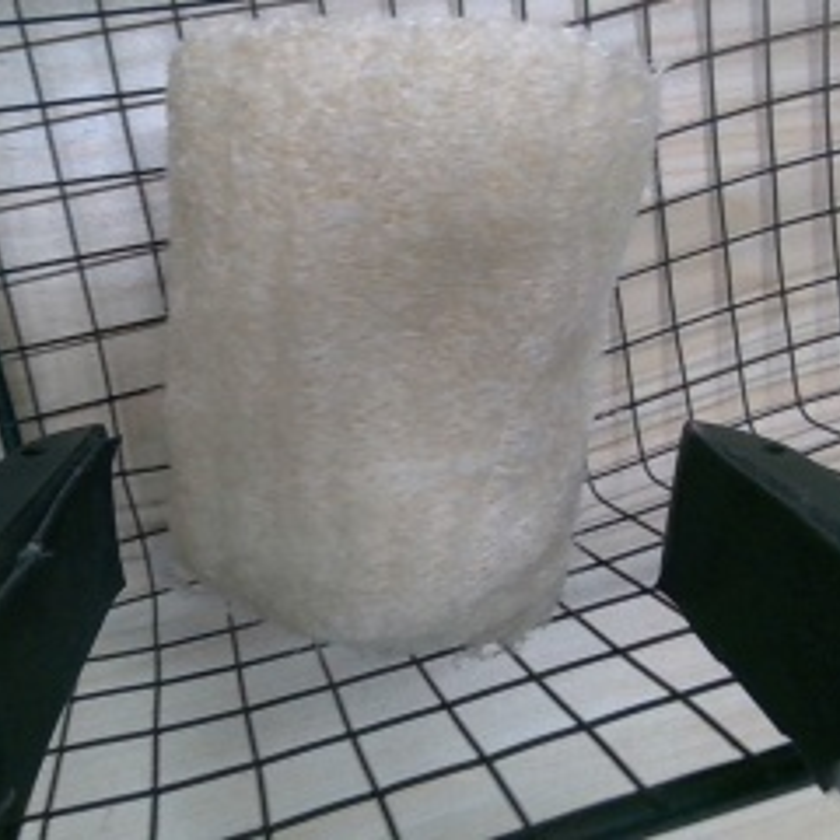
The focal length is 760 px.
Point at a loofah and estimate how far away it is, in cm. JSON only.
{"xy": [407, 159], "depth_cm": 8.2}
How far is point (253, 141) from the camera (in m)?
0.086
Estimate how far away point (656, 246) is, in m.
0.157
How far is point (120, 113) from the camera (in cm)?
13.2
